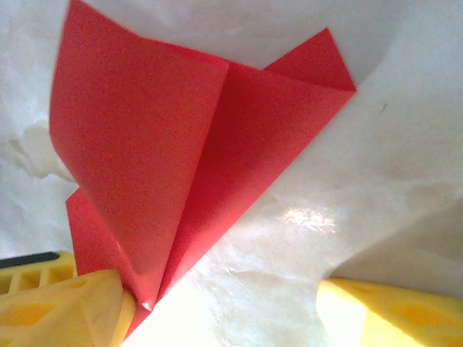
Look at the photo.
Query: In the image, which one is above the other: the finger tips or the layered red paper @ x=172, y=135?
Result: the layered red paper @ x=172, y=135
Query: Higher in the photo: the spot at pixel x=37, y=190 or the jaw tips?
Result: the spot at pixel x=37, y=190
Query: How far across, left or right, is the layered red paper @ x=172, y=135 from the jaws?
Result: left: 0.7 inches
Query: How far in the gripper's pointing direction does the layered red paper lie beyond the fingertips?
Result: approx. 0.4 inches
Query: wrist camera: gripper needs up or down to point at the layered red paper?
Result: up
